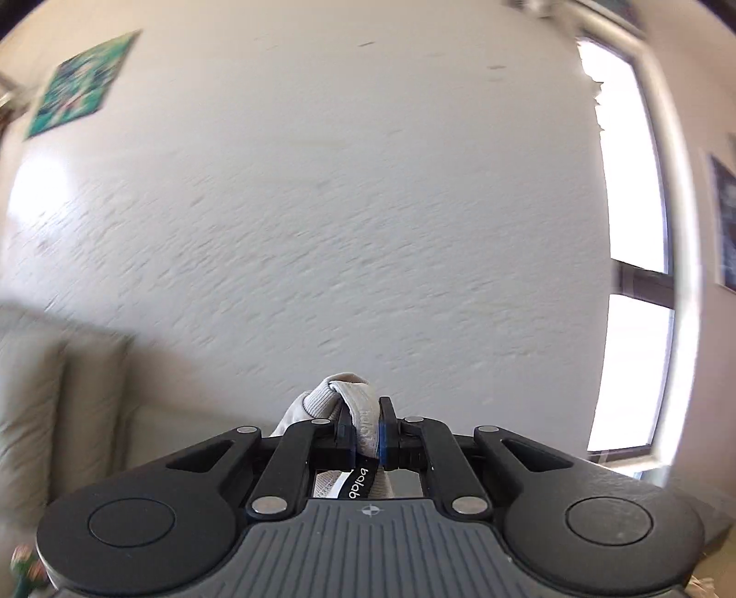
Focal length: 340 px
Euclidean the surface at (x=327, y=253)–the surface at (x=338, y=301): 113 millimetres
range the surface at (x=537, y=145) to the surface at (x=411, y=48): 448 millimetres
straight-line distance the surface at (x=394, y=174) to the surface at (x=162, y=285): 635 millimetres
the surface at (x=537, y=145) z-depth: 755 millimetres
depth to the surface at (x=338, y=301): 758 millimetres
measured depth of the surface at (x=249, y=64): 716 millimetres
